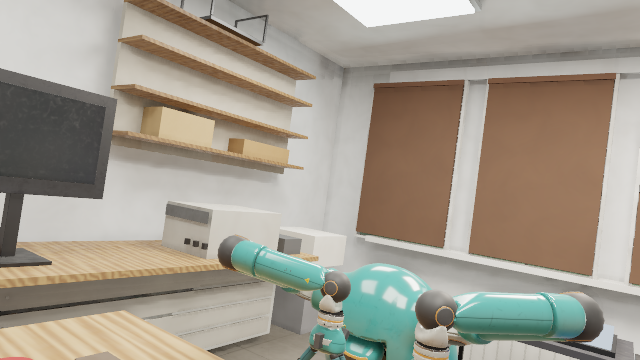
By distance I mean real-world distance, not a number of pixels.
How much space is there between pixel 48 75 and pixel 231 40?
1426mm

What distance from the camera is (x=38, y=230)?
2.975 meters

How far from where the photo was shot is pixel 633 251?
11.991ft

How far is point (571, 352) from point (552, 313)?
1.878 metres

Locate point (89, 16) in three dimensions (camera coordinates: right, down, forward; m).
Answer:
(-1.658, -1.176, 3.116)

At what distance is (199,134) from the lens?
137.84 inches

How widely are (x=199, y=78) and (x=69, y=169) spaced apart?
66.69 inches

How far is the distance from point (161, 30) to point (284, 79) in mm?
1499

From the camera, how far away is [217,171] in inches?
165.41

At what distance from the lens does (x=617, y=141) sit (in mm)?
3945

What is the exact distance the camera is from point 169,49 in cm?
319.0

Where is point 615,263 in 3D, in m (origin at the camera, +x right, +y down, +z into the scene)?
(2.634, 0.744, 3.861)

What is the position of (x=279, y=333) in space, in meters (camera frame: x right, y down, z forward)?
(-0.364, 1.381, 3.899)

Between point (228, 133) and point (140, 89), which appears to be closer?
point (140, 89)

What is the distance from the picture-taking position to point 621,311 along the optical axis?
149.65 inches

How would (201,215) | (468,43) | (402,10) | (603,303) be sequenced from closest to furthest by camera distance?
(201,215) → (402,10) → (603,303) → (468,43)

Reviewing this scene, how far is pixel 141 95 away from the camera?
326.7 centimetres

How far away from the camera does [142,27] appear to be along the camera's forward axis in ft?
10.793

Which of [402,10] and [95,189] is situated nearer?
[95,189]

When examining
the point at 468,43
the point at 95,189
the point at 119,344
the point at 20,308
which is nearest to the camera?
the point at 119,344

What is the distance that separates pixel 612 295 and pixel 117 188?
4322mm

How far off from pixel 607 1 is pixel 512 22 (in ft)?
2.372

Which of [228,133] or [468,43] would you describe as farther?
[468,43]
